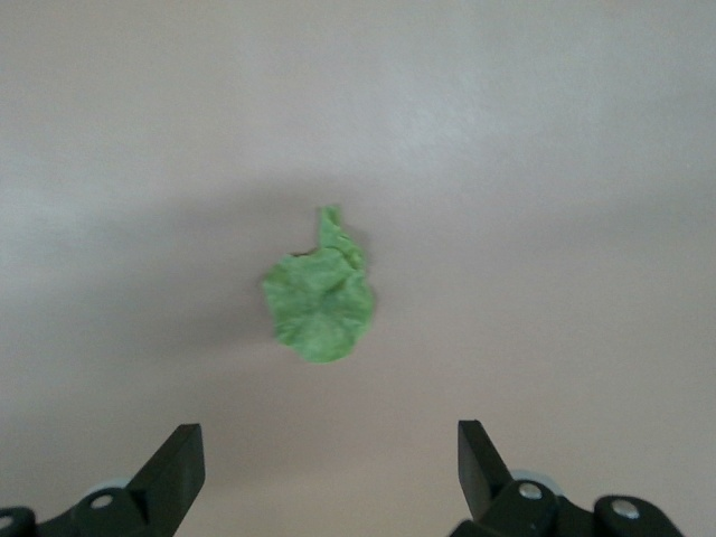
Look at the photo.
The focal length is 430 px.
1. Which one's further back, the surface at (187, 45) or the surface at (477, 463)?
The surface at (187, 45)
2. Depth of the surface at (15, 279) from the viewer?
About 0.407 m
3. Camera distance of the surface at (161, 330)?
About 0.421 m
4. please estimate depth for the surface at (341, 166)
About 0.393 m
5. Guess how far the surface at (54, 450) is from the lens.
About 0.447 m
